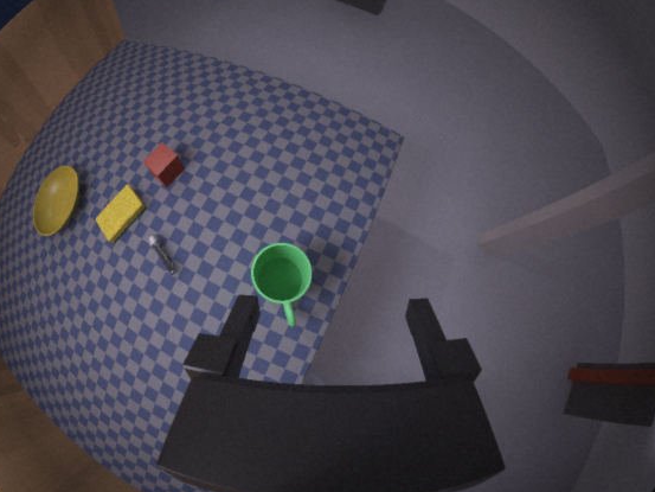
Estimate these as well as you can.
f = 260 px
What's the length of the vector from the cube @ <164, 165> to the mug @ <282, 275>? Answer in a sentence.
That's roughly 29.1 cm.
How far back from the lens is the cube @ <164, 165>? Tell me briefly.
Approximately 37.8 cm.
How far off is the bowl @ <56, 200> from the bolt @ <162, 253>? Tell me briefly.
Around 35.8 cm, point to point.
